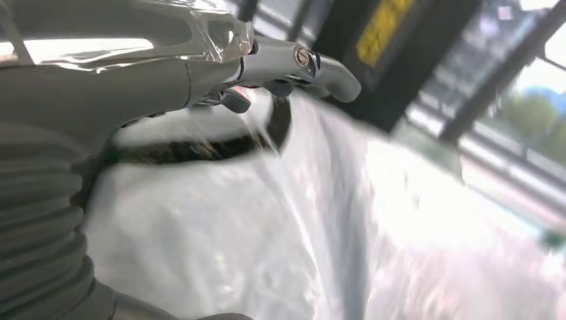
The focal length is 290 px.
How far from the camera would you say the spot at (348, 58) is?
Roughly 30.9cm.
